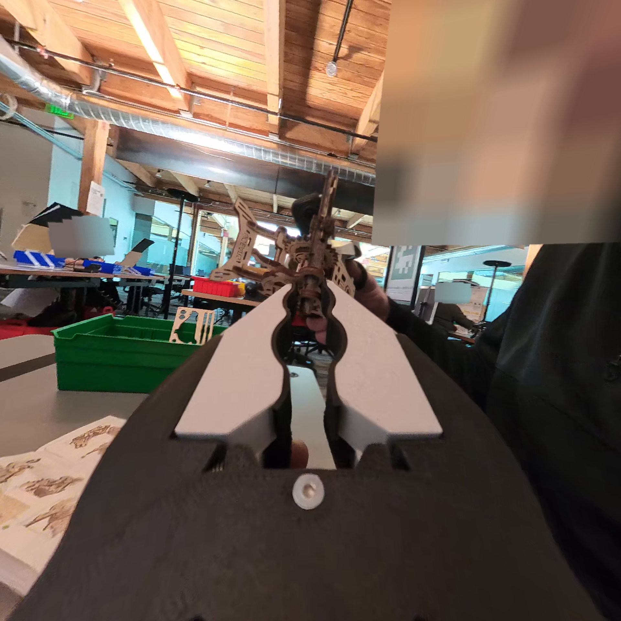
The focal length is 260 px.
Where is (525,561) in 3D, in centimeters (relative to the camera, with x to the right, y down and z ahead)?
(3.6, 4.2, 4.3)

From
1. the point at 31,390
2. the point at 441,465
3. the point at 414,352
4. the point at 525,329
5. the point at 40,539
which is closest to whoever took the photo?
the point at 441,465

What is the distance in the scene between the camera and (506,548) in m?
0.042

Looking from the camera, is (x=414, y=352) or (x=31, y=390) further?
(x=31, y=390)

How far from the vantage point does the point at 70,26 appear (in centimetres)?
302.3

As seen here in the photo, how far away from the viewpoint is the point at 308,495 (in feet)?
0.173

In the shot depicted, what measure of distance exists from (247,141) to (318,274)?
4.202m

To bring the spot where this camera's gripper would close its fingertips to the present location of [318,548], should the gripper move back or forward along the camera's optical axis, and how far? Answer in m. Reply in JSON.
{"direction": "back", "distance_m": 0.109}

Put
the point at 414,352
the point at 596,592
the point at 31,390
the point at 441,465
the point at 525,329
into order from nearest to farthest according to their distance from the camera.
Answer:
the point at 441,465
the point at 414,352
the point at 596,592
the point at 525,329
the point at 31,390

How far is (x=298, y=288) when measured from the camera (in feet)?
0.461

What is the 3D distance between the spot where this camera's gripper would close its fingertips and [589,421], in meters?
0.242

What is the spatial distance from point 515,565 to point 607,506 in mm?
237

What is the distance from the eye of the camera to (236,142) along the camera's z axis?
11.577ft

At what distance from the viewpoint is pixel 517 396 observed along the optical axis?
0.266 m

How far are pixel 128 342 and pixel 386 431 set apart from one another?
50.4cm

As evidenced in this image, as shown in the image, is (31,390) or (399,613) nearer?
(399,613)

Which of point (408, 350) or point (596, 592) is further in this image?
point (596, 592)

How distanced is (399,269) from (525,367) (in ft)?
2.071

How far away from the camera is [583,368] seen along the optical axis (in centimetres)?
21.5

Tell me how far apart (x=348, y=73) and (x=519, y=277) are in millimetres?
4444

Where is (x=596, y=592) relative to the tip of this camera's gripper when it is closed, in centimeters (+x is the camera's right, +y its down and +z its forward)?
(19.1, 20.4, 2.2)

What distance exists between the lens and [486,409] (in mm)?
309

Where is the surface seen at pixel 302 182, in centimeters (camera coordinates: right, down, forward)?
(-12.5, -209.3, 427.4)

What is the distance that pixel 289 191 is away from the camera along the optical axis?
167.91 inches

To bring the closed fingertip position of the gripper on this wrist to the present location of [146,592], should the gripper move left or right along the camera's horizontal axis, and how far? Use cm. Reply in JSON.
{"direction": "left", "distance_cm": 2.4}

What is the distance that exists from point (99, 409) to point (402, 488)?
50.3 centimetres

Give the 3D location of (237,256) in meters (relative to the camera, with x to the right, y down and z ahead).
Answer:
(-0.046, -0.034, 0.166)
